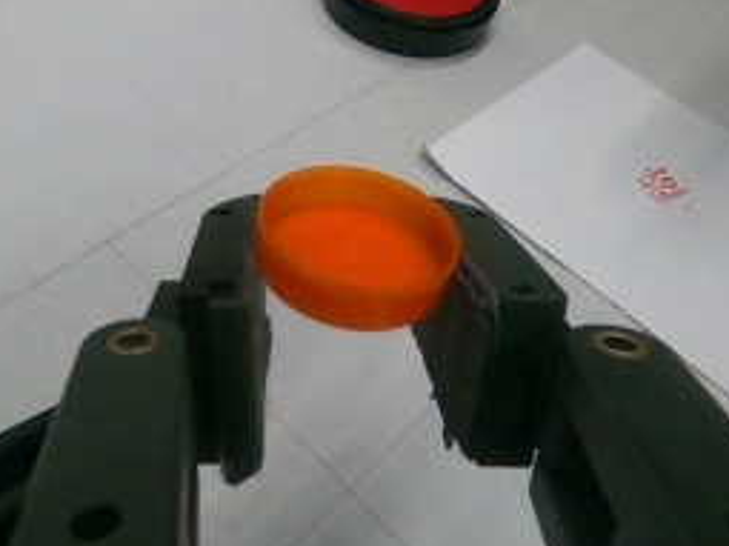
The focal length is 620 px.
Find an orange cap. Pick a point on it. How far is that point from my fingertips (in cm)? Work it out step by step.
Where the fingertips would meet: pixel (327, 282), depth ≈ 10.8 cm
Orange cap: pixel (355, 247), depth ≈ 7.9 cm
Forward = object depth - fingertip depth = 7.9 - 10.8 = -2.9 cm
Right of the fingertips ≈ 0.2 cm
Down from the fingertips ≈ -0.3 cm
Total distance = sqrt(forward^2 + right^2 + down^2) = sqrt((-2.9)^2 + 0.2^2 + (-0.3)^2) = 2.9 cm
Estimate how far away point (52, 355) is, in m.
0.15
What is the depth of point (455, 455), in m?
0.15
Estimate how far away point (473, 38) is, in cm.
23.3
